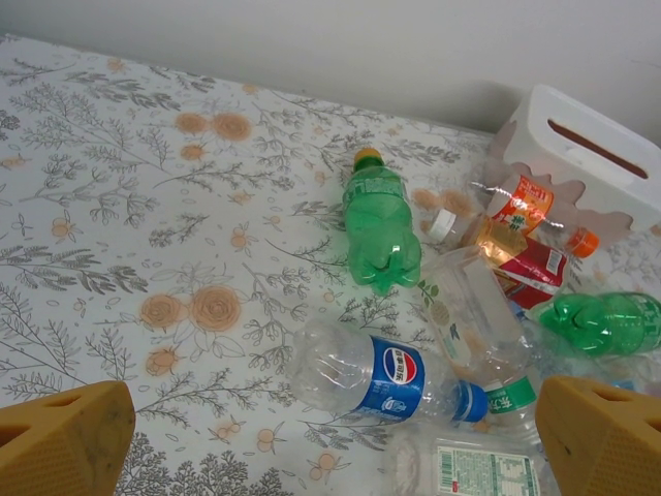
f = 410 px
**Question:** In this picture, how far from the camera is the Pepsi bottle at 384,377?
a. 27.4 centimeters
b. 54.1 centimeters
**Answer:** a. 27.4 centimeters

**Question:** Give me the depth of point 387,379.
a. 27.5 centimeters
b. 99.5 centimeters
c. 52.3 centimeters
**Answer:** a. 27.5 centimeters

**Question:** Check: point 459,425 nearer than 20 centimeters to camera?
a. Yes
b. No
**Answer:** b. No

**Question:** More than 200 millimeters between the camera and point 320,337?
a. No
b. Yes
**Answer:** b. Yes

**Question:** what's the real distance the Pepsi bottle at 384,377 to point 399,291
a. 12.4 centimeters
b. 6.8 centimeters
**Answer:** a. 12.4 centimeters

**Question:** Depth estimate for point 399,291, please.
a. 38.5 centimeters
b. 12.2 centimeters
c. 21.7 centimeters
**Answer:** a. 38.5 centimeters

